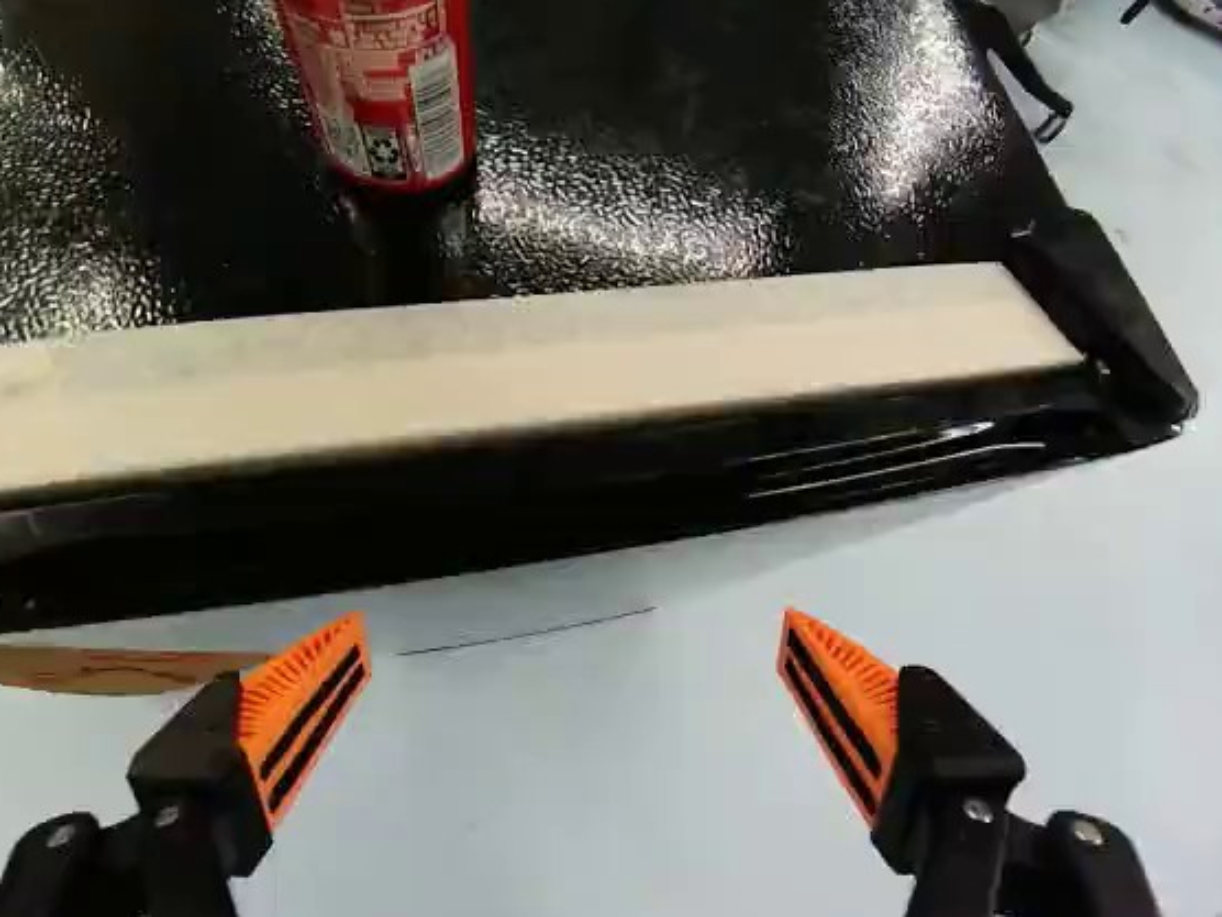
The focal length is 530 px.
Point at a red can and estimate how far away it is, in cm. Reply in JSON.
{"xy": [374, 27], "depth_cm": 14.8}
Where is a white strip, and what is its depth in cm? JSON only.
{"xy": [110, 410], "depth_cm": 16.2}
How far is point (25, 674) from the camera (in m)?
0.623
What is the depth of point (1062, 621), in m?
1.090
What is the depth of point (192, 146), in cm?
19.5
